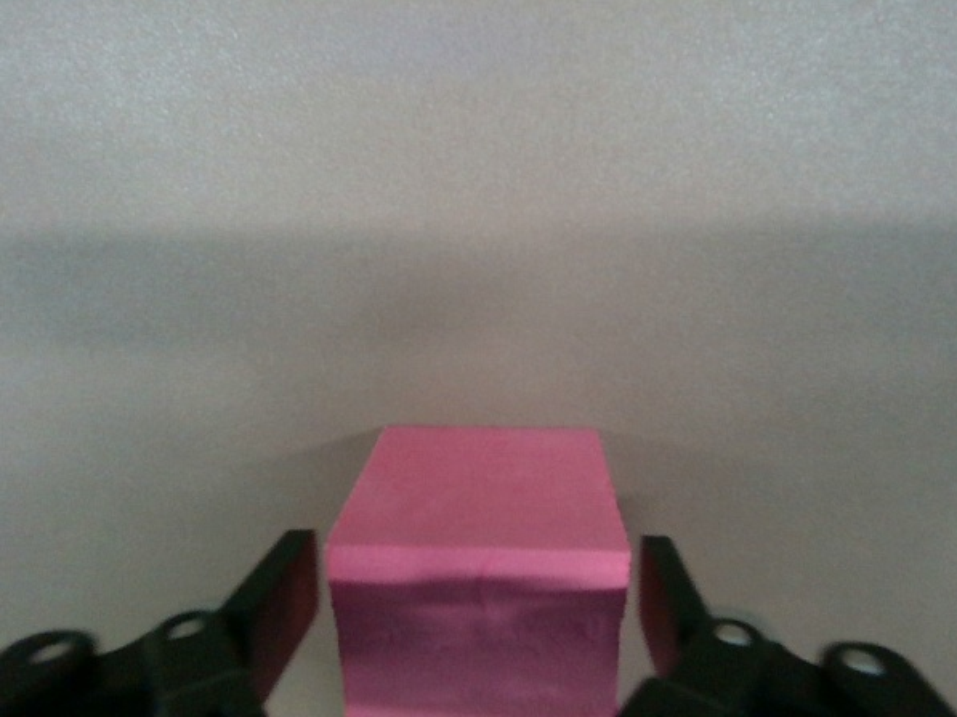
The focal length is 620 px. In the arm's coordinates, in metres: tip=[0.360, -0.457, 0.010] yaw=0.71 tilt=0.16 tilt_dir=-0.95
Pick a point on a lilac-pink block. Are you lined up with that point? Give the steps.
Lilac-pink block: pixel (478, 560)
Going straight down, the gripper lands at: (479, 573)
Gap right in the picture ≈ 0.003 m
Gap up in the picture ≈ 0.031 m
Picture right, in the arm's axes = (cos(yaw), sin(yaw)) = (cos(0.71), sin(0.71)) = (0.758, 0.652)
Picture up, in the arm's axes = (-sin(yaw), cos(yaw)) = (-0.652, 0.758)
Move = gap right × picture right + gap up × picture up = 0.003 × (0.758, 0.652) + 0.031 × (-0.652, 0.758) = (-0.018, 0.025) m
New position = tip + move = (0.360, -0.457) + (-0.018, 0.025) = (0.342, -0.432) m
Length of the move = √((-0.018)² + 0.025²) = 0.031 m
Lined up (within 0.02 m)? 0.031 ≥ 0.02, so no
